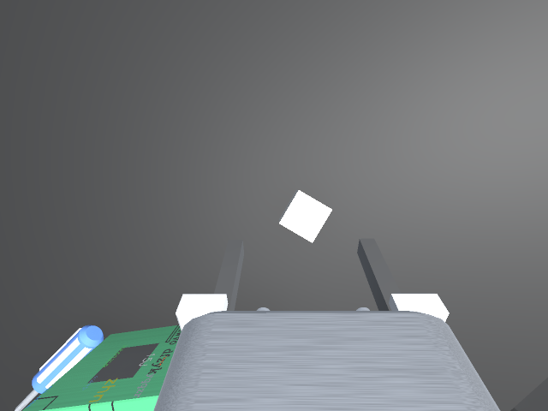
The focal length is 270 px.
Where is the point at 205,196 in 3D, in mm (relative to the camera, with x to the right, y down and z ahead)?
(-53, -7, 208)

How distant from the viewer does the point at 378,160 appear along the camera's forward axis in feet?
0.67

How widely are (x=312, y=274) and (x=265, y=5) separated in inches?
8.07

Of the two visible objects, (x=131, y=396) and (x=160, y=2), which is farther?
(x=160, y=2)

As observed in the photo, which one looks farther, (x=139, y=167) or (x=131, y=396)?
(x=139, y=167)

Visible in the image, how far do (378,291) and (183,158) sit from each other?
0.16 metres

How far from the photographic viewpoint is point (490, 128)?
0.656 feet

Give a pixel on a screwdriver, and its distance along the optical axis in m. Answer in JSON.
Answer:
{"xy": [64, 360], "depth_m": 0.199}

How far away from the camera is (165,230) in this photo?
8.30 inches

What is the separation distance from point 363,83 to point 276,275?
0.16m

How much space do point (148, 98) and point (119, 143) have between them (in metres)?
0.04

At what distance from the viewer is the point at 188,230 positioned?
0.21 meters

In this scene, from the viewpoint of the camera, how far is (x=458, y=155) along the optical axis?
0.20 meters

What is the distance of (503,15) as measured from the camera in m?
0.20

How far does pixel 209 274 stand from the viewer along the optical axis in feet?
0.70

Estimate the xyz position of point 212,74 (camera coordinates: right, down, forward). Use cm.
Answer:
(-4.6, -9.8, 20.2)

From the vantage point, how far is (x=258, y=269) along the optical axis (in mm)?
211

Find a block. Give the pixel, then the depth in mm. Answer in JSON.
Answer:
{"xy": [304, 216], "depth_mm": 181}
